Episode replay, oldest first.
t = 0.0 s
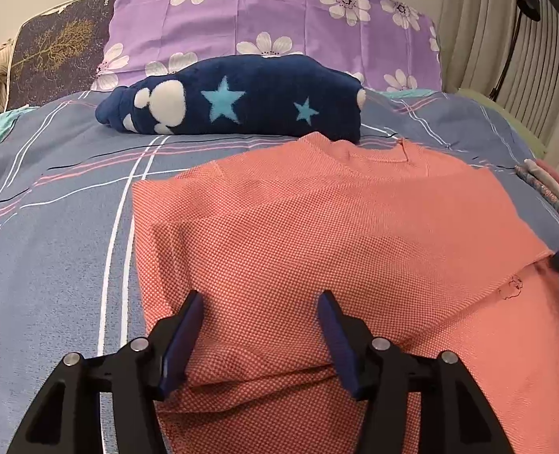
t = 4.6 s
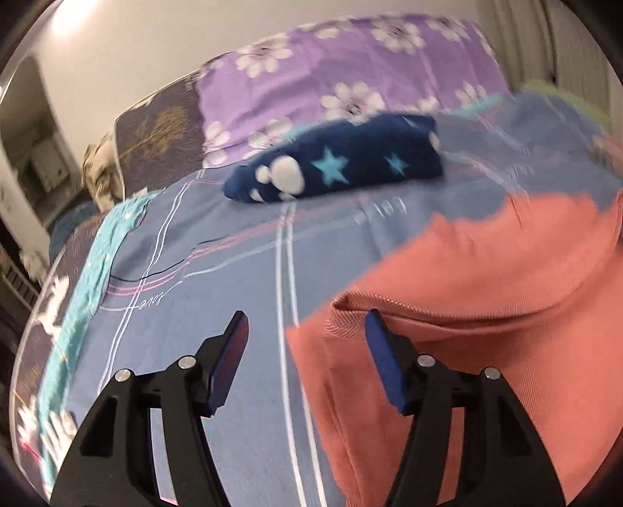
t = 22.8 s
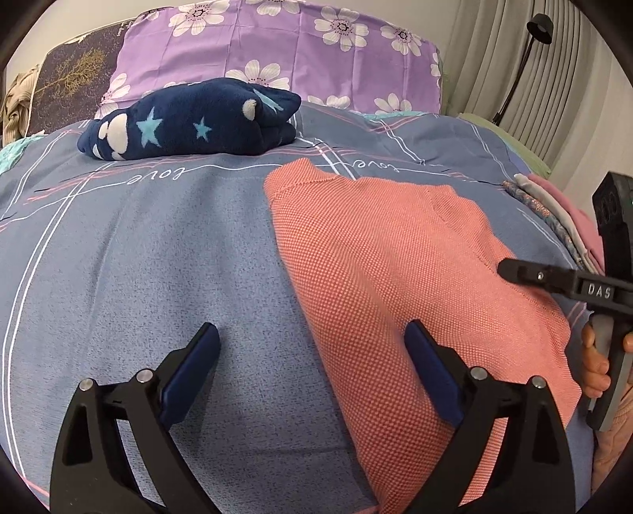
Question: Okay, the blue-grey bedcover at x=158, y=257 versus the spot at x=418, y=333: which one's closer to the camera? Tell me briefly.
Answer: The spot at x=418, y=333.

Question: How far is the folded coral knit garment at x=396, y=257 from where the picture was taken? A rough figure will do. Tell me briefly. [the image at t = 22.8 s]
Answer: Estimated at 0.14 m.

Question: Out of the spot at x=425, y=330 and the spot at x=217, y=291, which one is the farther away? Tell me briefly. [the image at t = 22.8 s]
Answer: The spot at x=217, y=291 lies farther out.

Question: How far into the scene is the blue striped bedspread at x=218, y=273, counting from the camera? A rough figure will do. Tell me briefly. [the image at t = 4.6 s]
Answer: The camera is 0.28 m from the blue striped bedspread at x=218, y=273.

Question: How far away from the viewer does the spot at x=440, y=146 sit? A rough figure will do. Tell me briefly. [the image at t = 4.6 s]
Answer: About 0.45 m from the camera.

